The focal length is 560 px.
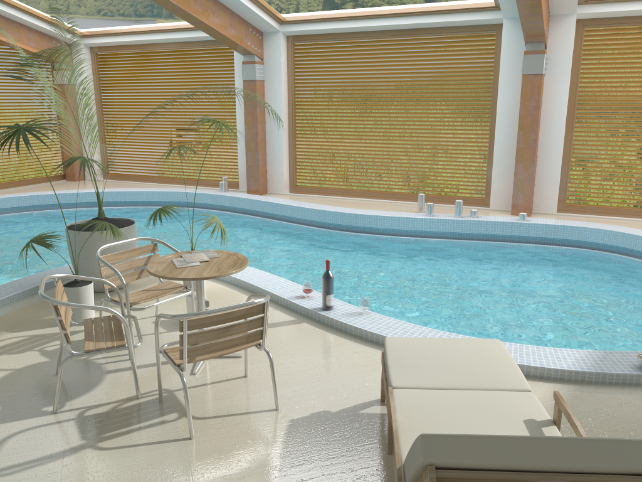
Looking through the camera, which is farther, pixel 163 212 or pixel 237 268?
pixel 163 212

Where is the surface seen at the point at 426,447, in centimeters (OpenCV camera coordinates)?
(31, 61, 164)

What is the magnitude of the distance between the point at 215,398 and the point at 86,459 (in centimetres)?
83

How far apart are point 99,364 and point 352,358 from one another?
1.82 m

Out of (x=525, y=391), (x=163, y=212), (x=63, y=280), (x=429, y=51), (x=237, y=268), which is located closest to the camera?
(x=525, y=391)

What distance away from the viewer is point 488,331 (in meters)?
5.15

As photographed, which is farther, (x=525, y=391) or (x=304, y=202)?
(x=304, y=202)

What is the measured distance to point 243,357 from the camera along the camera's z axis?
408cm

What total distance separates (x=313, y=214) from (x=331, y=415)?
614cm

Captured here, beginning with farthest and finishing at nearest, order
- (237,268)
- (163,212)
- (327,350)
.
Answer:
1. (163,212)
2. (327,350)
3. (237,268)

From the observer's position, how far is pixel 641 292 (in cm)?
617

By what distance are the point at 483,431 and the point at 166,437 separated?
5.73ft

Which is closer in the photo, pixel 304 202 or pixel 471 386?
pixel 471 386

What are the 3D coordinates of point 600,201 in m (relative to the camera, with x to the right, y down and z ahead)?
(4.60, -0.64, 9.13)

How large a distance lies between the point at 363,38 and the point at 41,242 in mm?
7223

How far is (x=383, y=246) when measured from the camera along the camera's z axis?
26.8 ft

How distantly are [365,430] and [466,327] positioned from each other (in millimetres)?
2382

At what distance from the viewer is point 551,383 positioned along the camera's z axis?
12.1 feet

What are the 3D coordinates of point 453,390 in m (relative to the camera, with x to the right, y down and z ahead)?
(0.66, 0.74, 2.77)

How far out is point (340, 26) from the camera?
9.82m

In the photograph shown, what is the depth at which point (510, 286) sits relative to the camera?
6391 millimetres

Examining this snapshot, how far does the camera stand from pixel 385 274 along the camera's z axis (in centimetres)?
685

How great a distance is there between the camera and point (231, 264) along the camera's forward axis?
3879 mm
